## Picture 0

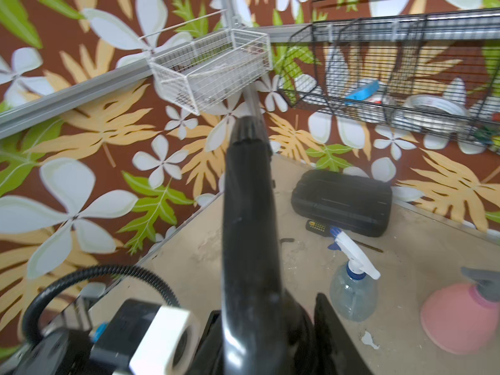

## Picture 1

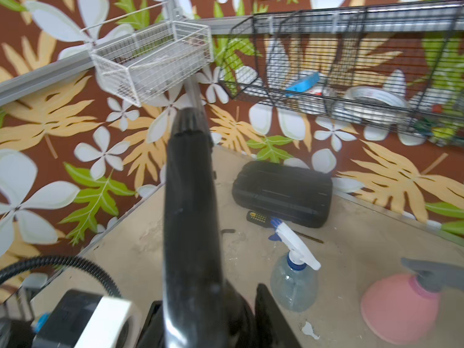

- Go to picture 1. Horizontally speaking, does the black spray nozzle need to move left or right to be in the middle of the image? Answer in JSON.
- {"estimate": "left"}
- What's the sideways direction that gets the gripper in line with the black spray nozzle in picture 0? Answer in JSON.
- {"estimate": "right"}
